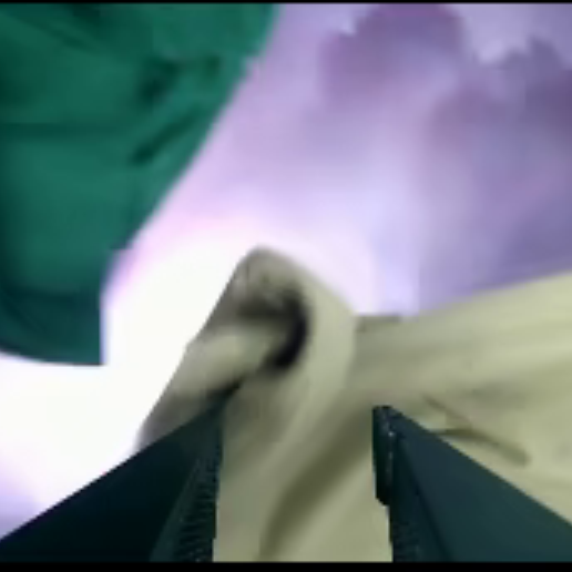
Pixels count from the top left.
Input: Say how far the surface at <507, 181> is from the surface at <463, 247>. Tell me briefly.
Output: From the surface at <507, 181> to the surface at <463, 247> it is 1.4 inches.
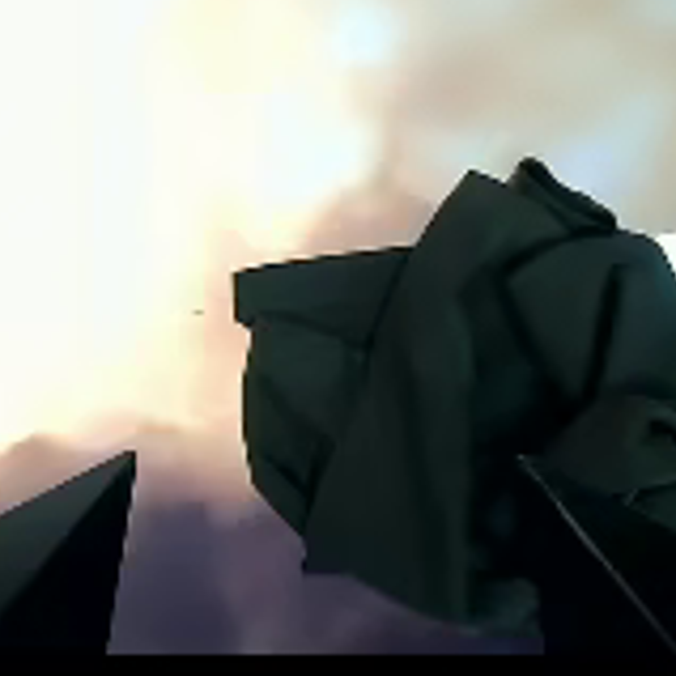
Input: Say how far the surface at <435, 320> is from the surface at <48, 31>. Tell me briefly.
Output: From the surface at <435, 320> to the surface at <48, 31> it is 7.6 inches.
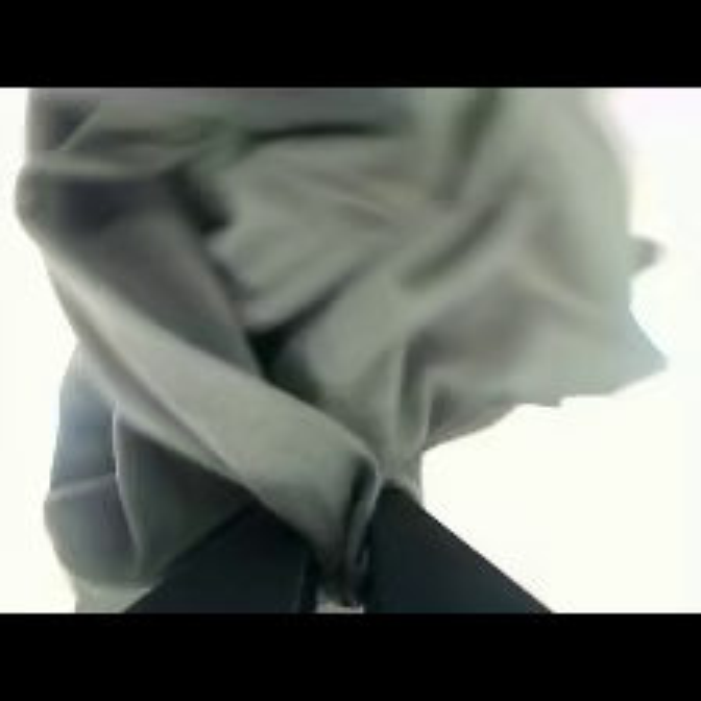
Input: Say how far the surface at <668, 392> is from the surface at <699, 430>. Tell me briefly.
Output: From the surface at <668, 392> to the surface at <699, 430> it is 0.9 inches.
